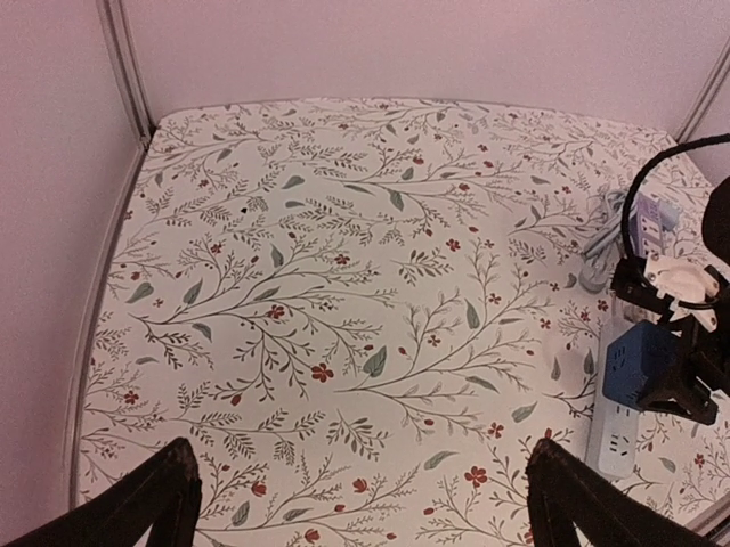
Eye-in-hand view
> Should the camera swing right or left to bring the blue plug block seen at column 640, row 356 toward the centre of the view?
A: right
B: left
A
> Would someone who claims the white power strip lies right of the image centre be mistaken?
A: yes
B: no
B
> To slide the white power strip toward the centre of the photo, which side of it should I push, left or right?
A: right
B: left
A
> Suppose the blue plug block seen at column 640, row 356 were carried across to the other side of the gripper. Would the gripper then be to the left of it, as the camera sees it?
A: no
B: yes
A
